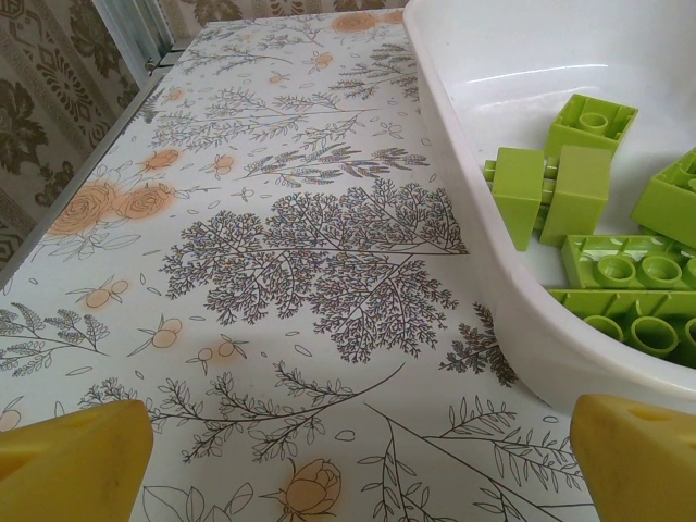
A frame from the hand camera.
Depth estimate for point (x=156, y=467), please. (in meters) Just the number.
0.152
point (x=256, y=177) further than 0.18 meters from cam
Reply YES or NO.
YES
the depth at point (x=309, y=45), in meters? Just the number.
0.349
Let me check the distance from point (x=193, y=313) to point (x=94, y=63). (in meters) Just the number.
0.320
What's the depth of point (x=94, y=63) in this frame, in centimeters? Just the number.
38.0
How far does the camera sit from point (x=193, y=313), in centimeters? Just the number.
19.3
